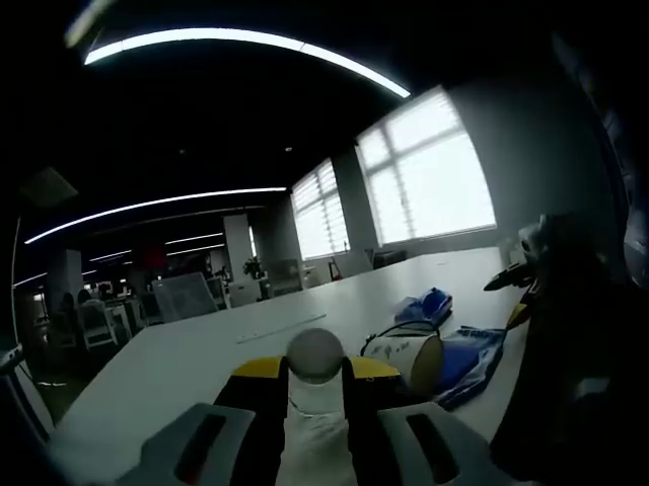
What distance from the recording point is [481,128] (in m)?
1.530

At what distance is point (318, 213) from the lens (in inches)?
173.91

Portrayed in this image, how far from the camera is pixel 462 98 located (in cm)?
155.9

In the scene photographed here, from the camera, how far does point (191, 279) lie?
1436mm

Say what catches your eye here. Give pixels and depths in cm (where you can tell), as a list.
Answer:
- paper cup [408,354]: 19.9 cm
- table [183,354]: 45.6 cm
- clear bottle [313,367]

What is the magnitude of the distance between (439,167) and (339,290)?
6.888 ft

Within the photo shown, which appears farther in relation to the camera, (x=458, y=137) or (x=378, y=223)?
(x=378, y=223)

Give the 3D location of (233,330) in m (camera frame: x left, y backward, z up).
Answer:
(0.303, -0.664, -0.253)

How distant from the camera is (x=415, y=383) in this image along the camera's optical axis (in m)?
0.182

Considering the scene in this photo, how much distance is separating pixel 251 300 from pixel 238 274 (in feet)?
6.768

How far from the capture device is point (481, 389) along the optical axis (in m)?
0.169

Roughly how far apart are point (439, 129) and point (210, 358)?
114.91 inches

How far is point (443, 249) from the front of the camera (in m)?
2.328

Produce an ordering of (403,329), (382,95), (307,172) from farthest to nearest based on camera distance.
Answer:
(307,172)
(382,95)
(403,329)

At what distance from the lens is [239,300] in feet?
9.828

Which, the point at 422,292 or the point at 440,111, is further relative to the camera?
the point at 440,111

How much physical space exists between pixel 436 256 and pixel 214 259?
5.049 meters

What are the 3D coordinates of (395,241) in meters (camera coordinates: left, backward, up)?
(-1.062, -2.977, 0.220)
